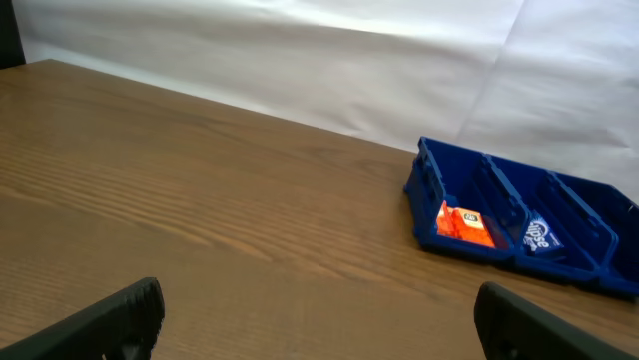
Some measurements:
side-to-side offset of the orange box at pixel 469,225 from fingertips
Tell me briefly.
Around 17 cm to the right.
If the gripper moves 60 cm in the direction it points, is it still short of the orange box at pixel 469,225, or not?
no
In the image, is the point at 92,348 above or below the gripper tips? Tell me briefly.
The point at 92,348 appears below the gripper tips in the image.
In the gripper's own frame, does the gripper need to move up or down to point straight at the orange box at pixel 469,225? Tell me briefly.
The gripper should go down.
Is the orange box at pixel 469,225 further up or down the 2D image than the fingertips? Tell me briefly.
The orange box at pixel 469,225 is further up in the 2D image.
